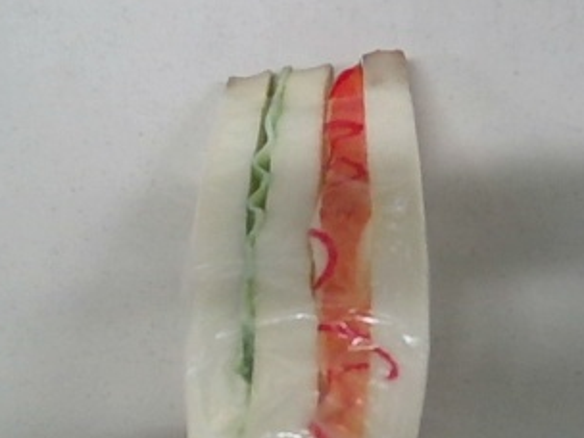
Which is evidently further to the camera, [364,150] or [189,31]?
[189,31]

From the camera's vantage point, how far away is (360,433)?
12.4 centimetres

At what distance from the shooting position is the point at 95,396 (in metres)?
0.224

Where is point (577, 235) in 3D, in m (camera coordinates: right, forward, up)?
(0.080, 0.203, -0.005)

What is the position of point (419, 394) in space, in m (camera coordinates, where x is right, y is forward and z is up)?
(0.023, 0.132, -0.032)

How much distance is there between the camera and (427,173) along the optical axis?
0.204 metres

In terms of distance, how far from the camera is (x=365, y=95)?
18.2 cm

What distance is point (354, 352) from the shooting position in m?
0.133

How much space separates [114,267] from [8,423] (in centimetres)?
6.0

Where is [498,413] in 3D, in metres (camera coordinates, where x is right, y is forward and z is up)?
(0.061, 0.214, -0.058)

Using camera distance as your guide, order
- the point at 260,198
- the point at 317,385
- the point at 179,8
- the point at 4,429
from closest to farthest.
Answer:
the point at 317,385 < the point at 260,198 < the point at 179,8 < the point at 4,429

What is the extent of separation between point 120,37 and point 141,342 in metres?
0.085

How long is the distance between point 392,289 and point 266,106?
0.068 m

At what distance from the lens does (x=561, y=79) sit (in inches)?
7.76

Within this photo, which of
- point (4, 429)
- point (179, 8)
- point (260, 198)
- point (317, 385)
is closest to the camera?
point (317, 385)

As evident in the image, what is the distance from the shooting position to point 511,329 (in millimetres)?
209

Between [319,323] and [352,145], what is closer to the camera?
[319,323]

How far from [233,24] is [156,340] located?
0.300 feet

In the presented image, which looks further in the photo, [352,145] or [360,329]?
[352,145]

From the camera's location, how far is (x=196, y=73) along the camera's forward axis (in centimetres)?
20.5

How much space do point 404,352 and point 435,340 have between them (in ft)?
0.267

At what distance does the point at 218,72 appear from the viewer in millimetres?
205
